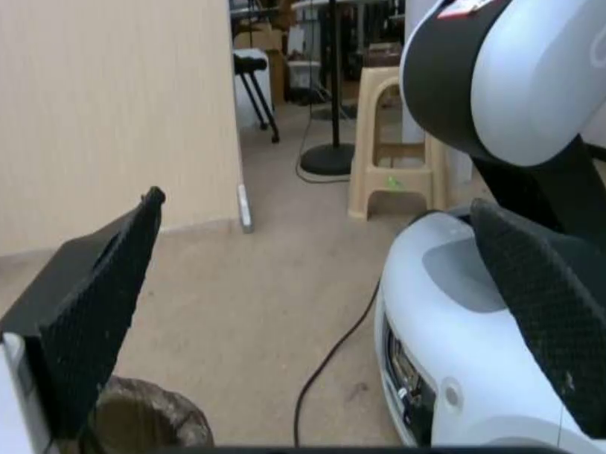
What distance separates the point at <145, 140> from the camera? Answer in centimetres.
127.9 centimetres.

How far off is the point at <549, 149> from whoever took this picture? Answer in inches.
15.1 inches.

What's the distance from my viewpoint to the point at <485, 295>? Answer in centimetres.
51.7 centimetres.

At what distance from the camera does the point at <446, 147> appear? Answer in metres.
1.258 metres.

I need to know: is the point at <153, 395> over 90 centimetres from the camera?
Nope.

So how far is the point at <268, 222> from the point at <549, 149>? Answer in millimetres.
1089 millimetres.

